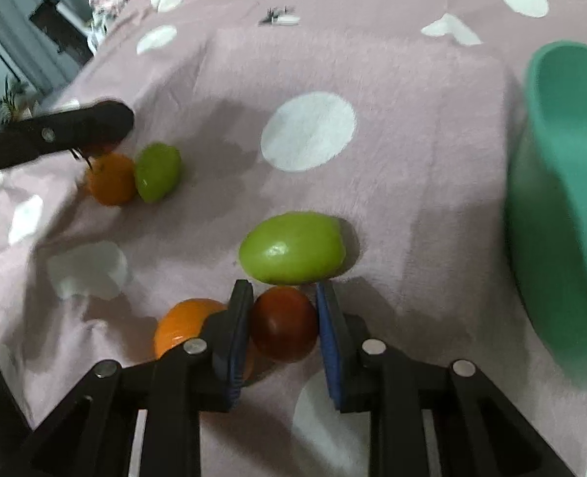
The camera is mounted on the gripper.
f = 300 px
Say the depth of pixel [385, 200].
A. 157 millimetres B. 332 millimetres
A.
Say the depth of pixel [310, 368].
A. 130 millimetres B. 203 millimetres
A.
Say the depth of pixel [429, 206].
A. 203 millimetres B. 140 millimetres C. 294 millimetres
B.
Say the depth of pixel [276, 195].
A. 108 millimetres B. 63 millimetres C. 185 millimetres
C.
